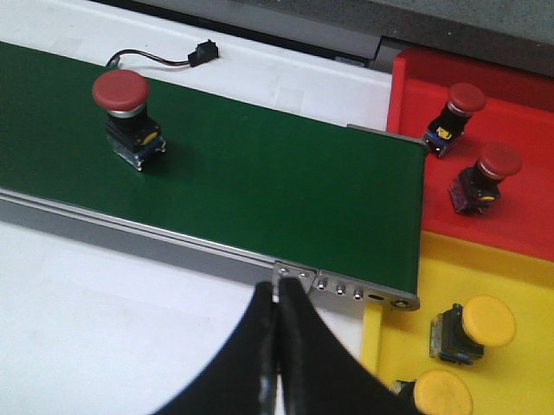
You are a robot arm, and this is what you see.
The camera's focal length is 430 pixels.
Gripper-frame vertical error to the yellow tray at (511,380) (inches)? Number only. Count up as positive.
-7.8
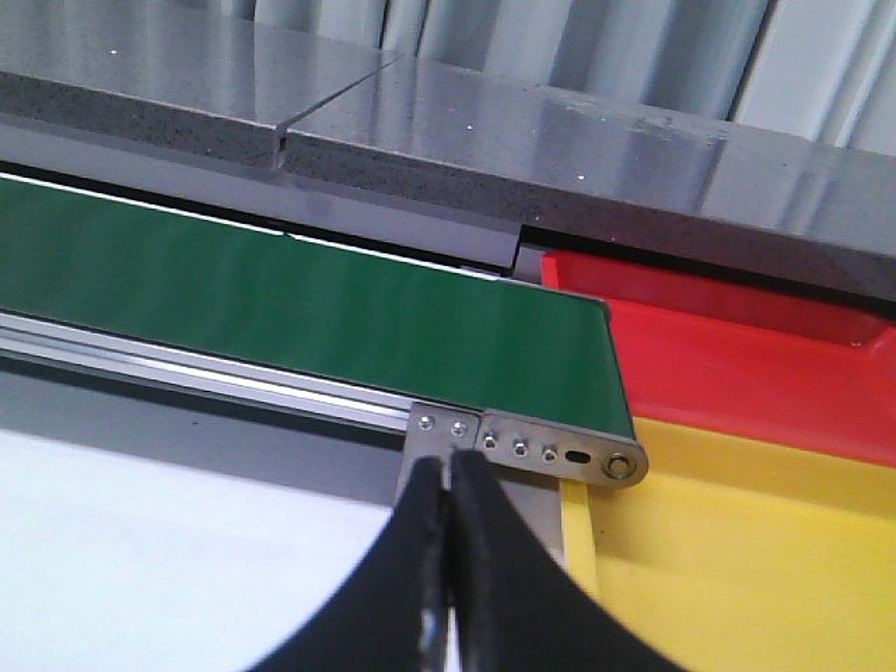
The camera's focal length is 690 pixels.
Gripper-frame vertical error to the yellow tray at (748,559) (inches)? Number only. Positive means up.
-6.9
